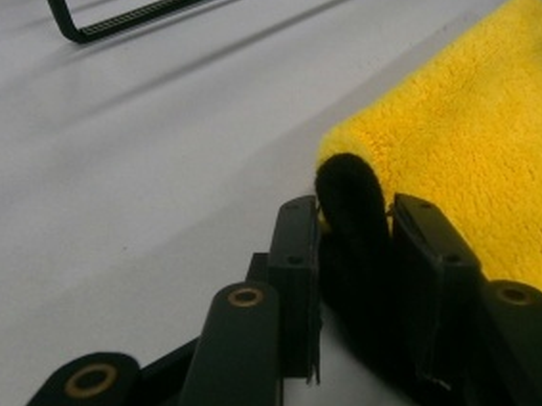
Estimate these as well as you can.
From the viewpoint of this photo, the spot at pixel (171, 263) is 11.0 centimeters away.
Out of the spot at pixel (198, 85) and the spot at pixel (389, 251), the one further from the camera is the spot at pixel (198, 85).
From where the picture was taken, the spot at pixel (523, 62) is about 14.7 centimeters away.
